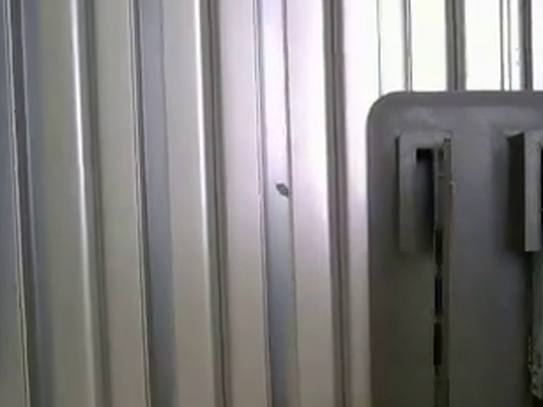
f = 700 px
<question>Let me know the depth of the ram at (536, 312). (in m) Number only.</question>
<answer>0.199</answer>
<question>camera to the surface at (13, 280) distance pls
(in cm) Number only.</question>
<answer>24.5</answer>
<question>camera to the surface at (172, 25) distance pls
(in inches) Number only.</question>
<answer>9.4</answer>
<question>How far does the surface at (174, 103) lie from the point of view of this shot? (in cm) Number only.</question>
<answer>23.8</answer>
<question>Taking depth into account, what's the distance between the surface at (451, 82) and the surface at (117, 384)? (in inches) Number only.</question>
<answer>5.9</answer>
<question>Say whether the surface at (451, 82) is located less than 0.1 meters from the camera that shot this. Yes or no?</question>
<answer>No</answer>
